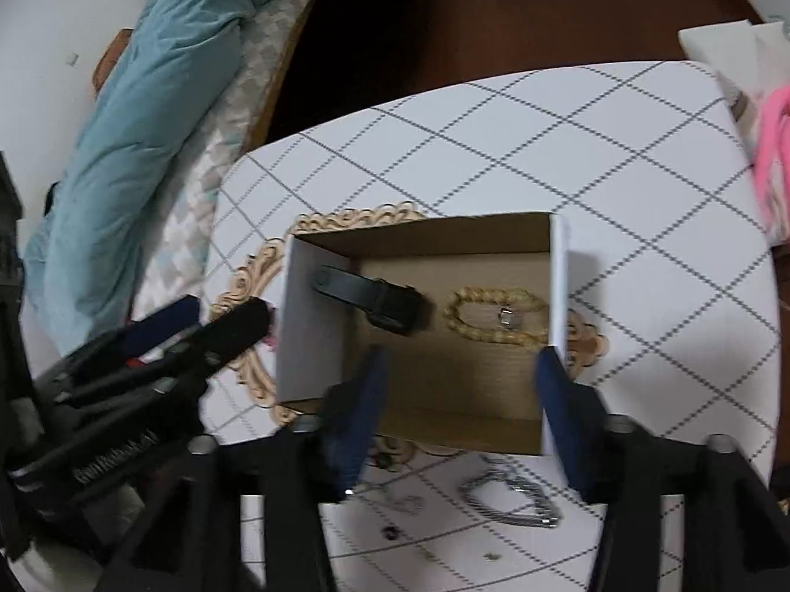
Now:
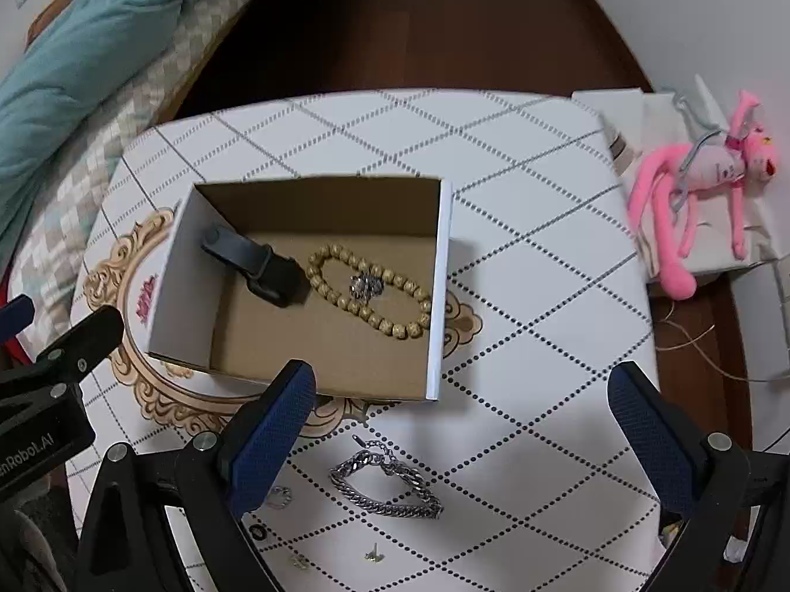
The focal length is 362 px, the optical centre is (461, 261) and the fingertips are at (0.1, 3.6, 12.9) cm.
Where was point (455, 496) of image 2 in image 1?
[571, 509]
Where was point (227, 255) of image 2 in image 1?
[341, 295]
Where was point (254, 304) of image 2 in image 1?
[377, 334]
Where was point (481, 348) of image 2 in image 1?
[605, 371]
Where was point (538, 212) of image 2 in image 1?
[664, 212]
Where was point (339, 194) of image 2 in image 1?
[447, 231]
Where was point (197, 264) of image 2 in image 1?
[314, 304]
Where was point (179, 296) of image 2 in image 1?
[302, 336]
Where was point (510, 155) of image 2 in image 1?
[627, 144]
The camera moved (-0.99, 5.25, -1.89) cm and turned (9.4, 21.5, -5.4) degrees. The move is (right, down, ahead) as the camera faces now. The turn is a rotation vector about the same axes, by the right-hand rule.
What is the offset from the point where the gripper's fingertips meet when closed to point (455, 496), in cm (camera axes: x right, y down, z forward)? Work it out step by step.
In image 1: (571, 509)
Lens distortion: too large to triangulate
Estimated depth: about 19.4 cm
Right of the camera: about -0.4 cm
Down from the camera: about 14.9 cm
Offset = (right, down, depth) - fingertips = (-0.4, 14.9, 19.4) - (0.1, 3.6, 12.9) = (-0.5, 11.3, 6.5) cm
Between the fingers? no
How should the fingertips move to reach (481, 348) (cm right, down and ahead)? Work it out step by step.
In image 1: (605, 371)
Lens distortion: too large to triangulate
Estimated depth: about 23.2 cm
Right of the camera = (x - centre x) * depth / focal length = (481 - 461) * 23.2 / 362 = 1.3 cm
Down from the camera = (y - centre y) * depth / focal length = (348 - 261) * 23.2 / 362 = 5.6 cm
Offset = (right, down, depth) - fingertips = (1.3, 5.6, 23.2) - (0.1, 3.6, 12.9) = (1.2, 2.0, 10.3) cm
Between the fingers? no
